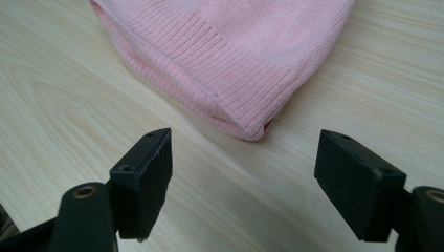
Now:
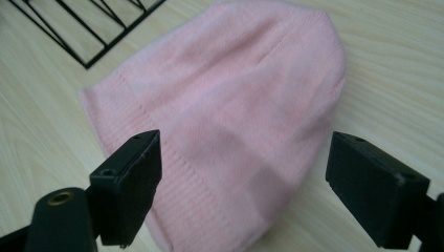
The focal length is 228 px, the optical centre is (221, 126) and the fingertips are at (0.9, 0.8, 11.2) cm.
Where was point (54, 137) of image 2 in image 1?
[57, 55]
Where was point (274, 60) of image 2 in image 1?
out of view
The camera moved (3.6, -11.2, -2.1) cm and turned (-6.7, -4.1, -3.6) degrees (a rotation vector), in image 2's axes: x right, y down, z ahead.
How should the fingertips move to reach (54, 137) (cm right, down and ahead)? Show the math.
Same point in image 1: (57, 55)
Lens distortion: small
Without the rotation = (57, 55) rotated by (6.7, 4.1, 3.6) degrees = (79, 19)
Parallax in y = 19 - 137 = -118 px
Pixels from centre = 19 - 126 = -107 px
Depth = (focal length * move down - pixels from centre * move ahead) / parallax = (228 * (-11.2) - (-107) * (-2.1)) / (-118) = (-2553.6 - 224.7) / (-118) = -2778.3 / (-118) = 23.5 cm
Right of the camera = (x - centre x) * depth / focal length = (54 - 221) * 23.5 / 228 = -17.2 cm
Down from the camera = (y - centre y) * depth / focal length = (137 - 126) * 23.5 / 228 = 1.1 cm
From the fingertips = (right, down, depth) - fingertips = (-17.2, 1.1, 23.5) - (0.9, 0.8, 11.2) = (-18.1, 0.3, 12.3) cm
If I closed now, would that point be between the fingertips? no
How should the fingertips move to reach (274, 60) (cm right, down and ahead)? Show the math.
Same point in image 1: out of view, so can't triangulate
Depth by eye: about 17.7 cm
Right of the camera = (x - centre x) * depth / focal length = (274 - 221) * 17.7 / 228 = 4.1 cm
Down from the camera = (y - centre y) * depth / focal length = (60 - 126) * 17.7 / 228 = -5.1 cm
From the fingertips = (right, down, depth) - fingertips = (4.1, -5.1, 17.7) - (0.9, 0.8, 11.2) = (3.2, -5.9, 6.5) cm
If I closed now, would that point be between the fingertips? no
